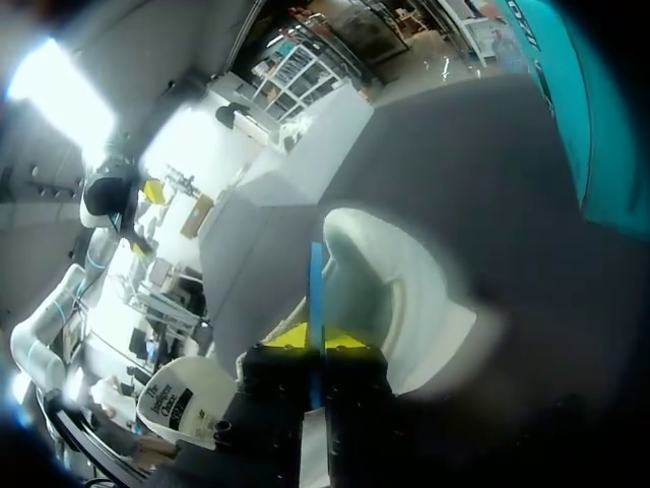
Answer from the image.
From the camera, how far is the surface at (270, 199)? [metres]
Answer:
0.534 m
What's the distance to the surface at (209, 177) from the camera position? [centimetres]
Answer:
392.8 cm
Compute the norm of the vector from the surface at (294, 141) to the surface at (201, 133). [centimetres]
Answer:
447.4 cm
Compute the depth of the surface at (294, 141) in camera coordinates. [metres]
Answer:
0.538 m
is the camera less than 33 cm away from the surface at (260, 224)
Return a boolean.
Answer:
false
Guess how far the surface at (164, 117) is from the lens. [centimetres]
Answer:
301.3 cm
